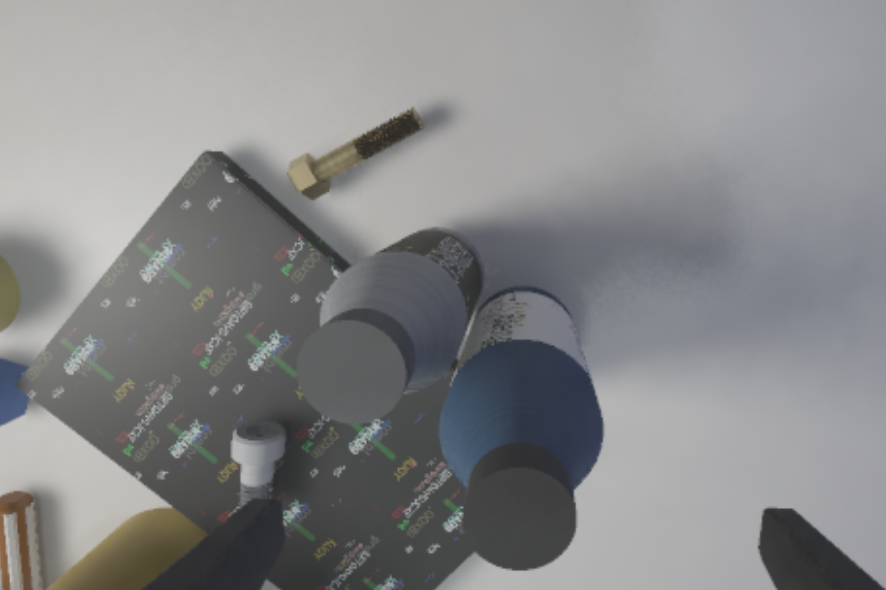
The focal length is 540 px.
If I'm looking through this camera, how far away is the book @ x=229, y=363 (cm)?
28.3cm
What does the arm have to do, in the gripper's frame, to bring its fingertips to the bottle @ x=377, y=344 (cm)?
left 4.0cm / up 1.4cm / forward 5.5cm
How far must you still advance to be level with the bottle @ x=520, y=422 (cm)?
6.3cm
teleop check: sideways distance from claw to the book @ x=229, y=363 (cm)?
left 15.5cm
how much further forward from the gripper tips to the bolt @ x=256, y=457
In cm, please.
15.6cm
